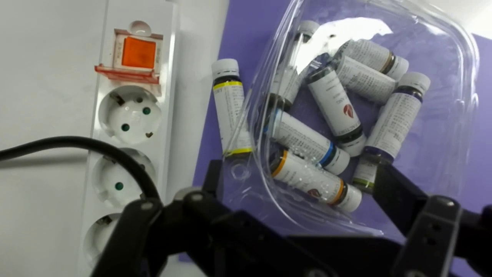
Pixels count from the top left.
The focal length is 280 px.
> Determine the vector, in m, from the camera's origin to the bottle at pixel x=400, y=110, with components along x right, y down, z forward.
(0.118, -0.023, 0.218)
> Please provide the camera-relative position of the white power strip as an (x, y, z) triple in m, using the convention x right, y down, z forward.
(-0.084, -0.026, 0.207)
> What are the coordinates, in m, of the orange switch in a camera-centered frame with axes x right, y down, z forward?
(-0.076, -0.064, 0.199)
